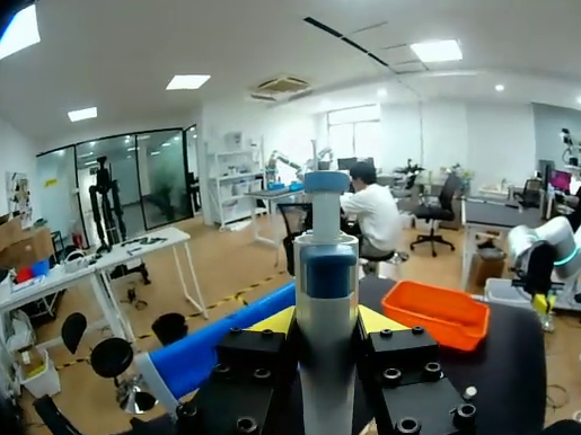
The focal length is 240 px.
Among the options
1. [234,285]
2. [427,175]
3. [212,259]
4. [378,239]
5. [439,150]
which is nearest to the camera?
[378,239]

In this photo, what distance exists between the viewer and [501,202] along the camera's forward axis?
6.104 ft

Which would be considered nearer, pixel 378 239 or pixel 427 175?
pixel 378 239

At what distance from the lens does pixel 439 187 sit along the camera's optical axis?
3.53 m

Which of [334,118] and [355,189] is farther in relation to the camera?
[334,118]

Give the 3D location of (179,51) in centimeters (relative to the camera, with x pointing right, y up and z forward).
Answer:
(-136.2, 189.0, 206.0)

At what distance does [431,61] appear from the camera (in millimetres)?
2439

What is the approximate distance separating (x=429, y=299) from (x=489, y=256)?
1852 millimetres

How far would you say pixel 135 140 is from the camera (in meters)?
4.49

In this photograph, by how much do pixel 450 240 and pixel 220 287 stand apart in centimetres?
310.5

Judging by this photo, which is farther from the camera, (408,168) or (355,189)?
(408,168)

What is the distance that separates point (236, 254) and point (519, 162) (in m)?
5.53

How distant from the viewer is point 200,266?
2944 millimetres

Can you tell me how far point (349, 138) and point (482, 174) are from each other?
11.367ft

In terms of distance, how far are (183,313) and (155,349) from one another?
508 mm

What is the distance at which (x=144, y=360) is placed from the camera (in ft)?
0.67

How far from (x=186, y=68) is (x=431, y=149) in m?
4.89

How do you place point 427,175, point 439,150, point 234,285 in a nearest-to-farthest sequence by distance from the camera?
1. point 234,285
2. point 427,175
3. point 439,150

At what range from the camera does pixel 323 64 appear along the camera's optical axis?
3.02 m

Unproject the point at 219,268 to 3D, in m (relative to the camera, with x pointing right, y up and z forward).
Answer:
(-0.893, -0.628, 2.843)

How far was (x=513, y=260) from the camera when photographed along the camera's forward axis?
0.39 metres

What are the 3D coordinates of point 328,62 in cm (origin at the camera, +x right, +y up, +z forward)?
(47.7, 225.6, 292.0)

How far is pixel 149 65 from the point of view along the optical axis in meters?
2.19
